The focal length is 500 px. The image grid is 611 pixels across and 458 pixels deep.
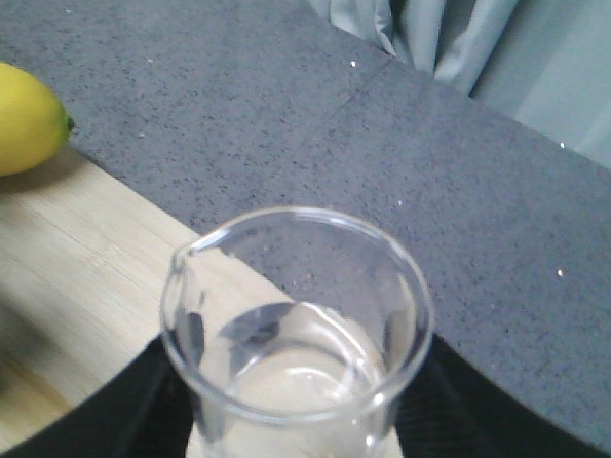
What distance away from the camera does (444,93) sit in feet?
1.64

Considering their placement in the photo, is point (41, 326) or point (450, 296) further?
point (450, 296)

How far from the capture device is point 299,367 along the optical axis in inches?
5.37

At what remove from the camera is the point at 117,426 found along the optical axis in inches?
2.87

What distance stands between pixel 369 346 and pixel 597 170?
431 millimetres

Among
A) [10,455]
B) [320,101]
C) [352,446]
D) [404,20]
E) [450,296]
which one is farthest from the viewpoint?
[404,20]

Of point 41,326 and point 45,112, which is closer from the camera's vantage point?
point 41,326

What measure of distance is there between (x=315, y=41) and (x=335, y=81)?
0.07m

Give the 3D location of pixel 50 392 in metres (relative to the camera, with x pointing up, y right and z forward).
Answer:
(-0.074, -0.115, 0.231)

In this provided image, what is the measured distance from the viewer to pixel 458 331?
0.33m

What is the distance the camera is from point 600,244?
41.0cm

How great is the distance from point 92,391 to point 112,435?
0.19 metres

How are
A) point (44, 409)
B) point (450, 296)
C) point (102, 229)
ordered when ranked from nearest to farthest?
point (44, 409) → point (102, 229) → point (450, 296)

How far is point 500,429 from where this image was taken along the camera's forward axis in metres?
0.07

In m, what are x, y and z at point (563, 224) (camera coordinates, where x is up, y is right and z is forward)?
(0.004, 0.210, 0.415)

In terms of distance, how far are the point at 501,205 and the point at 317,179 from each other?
0.15m

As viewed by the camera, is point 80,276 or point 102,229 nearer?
point 80,276

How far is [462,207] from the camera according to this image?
0.40m

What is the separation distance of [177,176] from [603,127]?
38.6 cm

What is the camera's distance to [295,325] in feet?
0.47

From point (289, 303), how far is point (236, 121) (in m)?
0.28

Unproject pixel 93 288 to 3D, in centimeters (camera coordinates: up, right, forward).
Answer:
(-3.1, -11.2, 26.7)

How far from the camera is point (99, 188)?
0.31 m
